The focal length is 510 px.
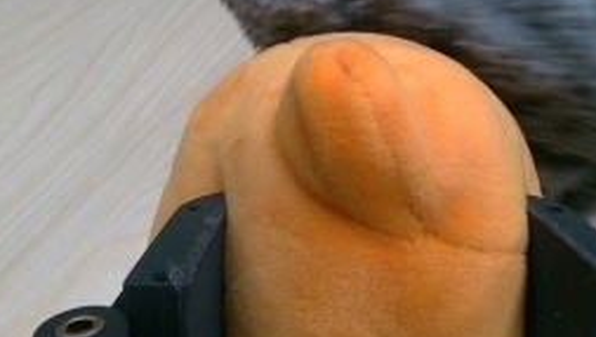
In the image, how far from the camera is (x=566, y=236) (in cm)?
7.6

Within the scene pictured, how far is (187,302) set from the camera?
2.66 inches

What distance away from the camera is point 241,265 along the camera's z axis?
85mm

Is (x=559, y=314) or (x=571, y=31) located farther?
(x=571, y=31)

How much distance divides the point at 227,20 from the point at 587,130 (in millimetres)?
320

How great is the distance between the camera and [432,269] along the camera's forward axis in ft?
0.26

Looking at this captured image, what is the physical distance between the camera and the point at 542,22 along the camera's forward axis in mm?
119

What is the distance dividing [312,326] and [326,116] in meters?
0.03

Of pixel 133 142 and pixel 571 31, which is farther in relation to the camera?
pixel 133 142

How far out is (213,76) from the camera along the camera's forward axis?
34.2cm

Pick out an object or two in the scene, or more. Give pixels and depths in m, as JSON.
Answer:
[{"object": "raised nub", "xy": [354, 137], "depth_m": 0.080}]

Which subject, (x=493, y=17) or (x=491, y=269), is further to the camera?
(x=493, y=17)

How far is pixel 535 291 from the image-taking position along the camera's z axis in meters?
0.08

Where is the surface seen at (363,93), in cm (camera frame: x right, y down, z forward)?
(1.0, -1.2, 8.0)

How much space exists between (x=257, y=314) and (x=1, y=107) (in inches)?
11.70

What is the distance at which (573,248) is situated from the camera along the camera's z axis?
2.87 inches

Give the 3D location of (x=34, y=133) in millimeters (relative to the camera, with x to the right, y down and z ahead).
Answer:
(-150, -20, 298)
